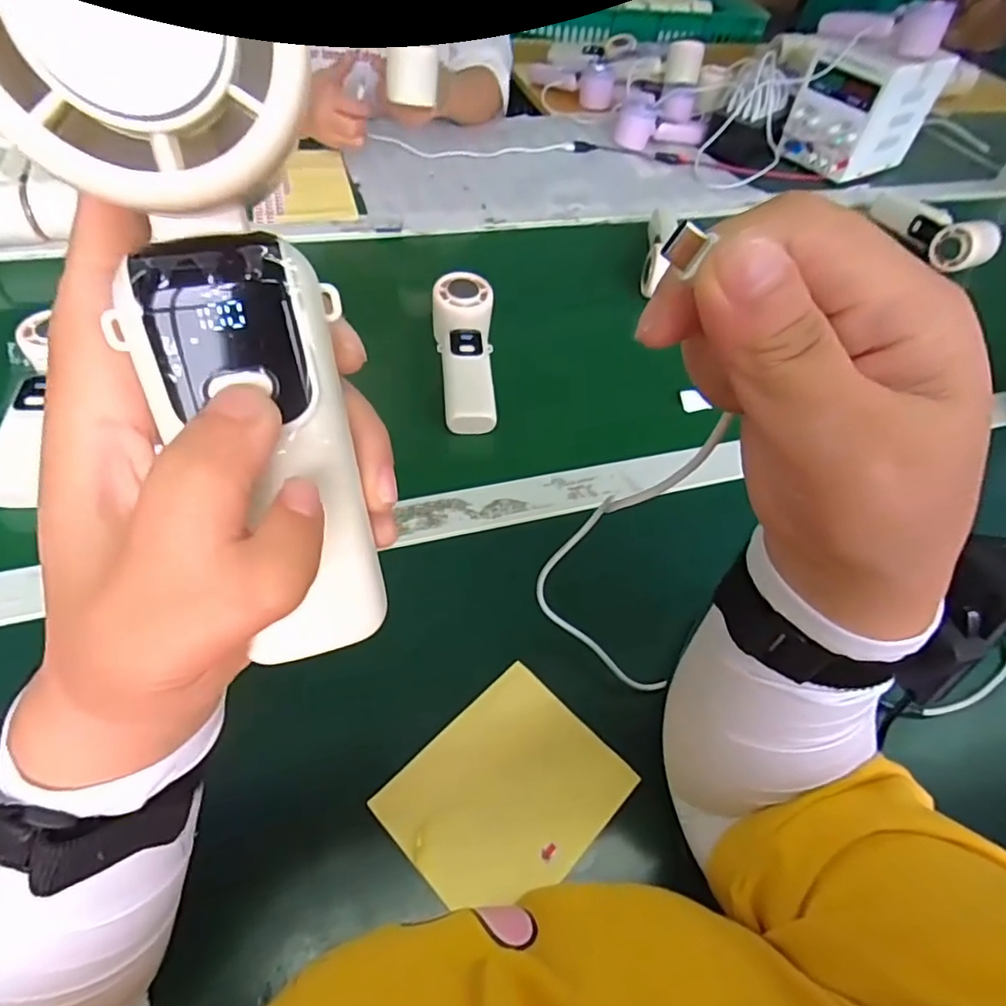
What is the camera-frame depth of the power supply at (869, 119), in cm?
93.3
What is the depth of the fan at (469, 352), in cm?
53.5
